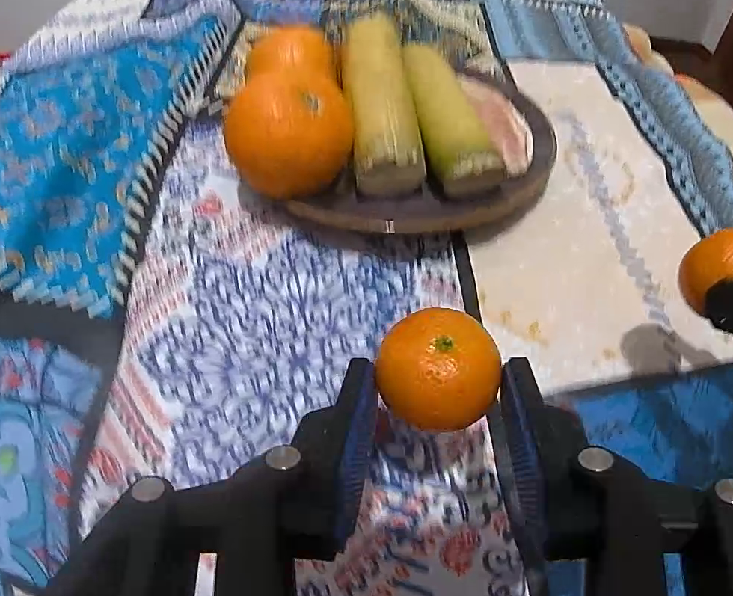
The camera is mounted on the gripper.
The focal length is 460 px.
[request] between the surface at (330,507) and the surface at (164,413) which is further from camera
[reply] The surface at (164,413)
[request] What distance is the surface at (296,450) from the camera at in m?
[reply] 0.082 meters
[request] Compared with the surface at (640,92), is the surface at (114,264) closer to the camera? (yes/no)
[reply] Yes
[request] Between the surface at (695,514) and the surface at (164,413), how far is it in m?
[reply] 0.181 meters
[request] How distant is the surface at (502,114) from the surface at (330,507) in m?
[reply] 0.242 meters
